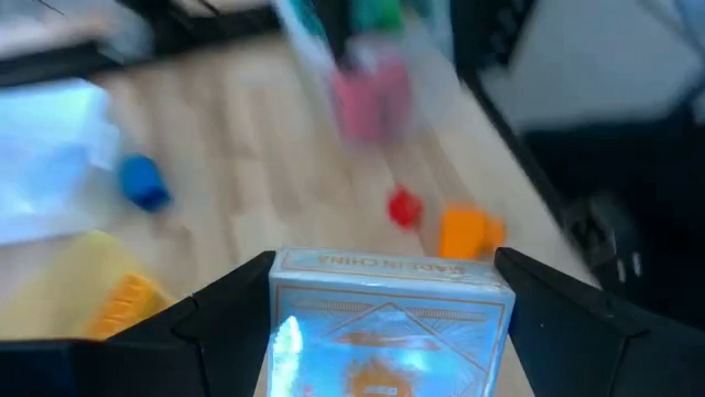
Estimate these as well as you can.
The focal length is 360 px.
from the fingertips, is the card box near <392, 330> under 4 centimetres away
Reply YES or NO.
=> YES
